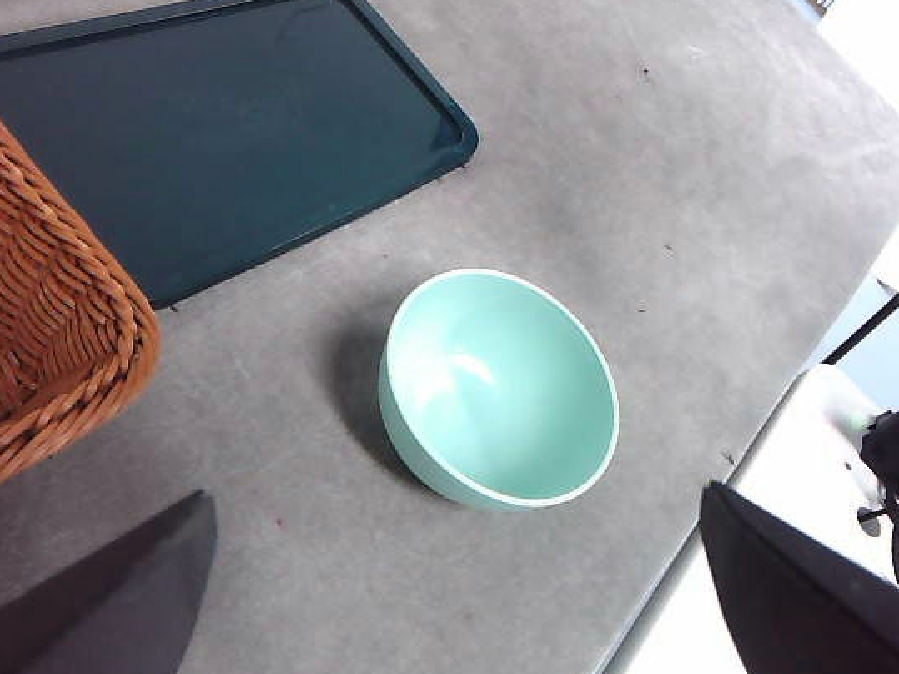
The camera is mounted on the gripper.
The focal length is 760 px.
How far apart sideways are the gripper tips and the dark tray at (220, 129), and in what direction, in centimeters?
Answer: 13.2 cm left, roughly.
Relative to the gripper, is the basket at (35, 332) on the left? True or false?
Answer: true
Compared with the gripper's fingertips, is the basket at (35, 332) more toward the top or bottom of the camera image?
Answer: The basket at (35, 332) is nearer the top of the camera image than the gripper's fingertips.
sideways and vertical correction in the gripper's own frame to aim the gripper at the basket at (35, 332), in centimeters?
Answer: It's 16.4 cm left and 3.4 cm down in the gripper's frame.
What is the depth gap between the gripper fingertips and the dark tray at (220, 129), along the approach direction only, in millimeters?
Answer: About 320 mm along the axis.
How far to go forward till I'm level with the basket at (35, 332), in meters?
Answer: 0.168 m.
